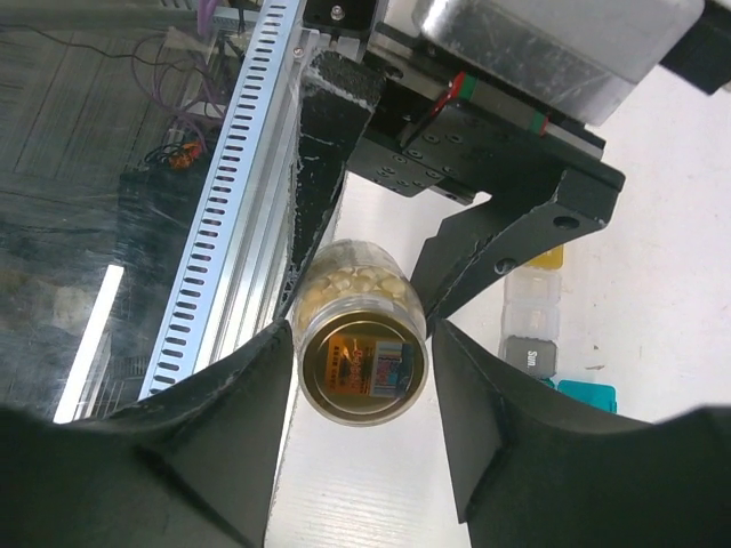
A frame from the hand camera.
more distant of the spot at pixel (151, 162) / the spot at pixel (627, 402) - The spot at pixel (151, 162)
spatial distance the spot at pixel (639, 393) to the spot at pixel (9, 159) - 60.1 centimetres
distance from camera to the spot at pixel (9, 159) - 42.1 centimetres
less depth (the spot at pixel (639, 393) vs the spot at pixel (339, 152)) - The spot at pixel (339, 152)
